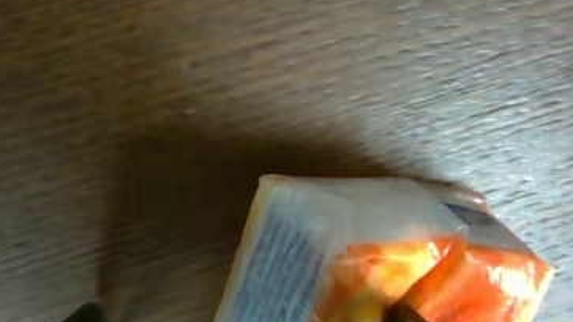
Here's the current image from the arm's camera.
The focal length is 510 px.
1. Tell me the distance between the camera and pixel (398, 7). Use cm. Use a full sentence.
In camera coordinates, pixel (398, 7) has a depth of 8.8 cm.
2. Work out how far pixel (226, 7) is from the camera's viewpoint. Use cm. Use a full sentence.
From where the picture was taken, pixel (226, 7) is about 8.1 cm away.
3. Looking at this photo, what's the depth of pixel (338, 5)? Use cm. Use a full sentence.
The image puts pixel (338, 5) at a depth of 8.5 cm.
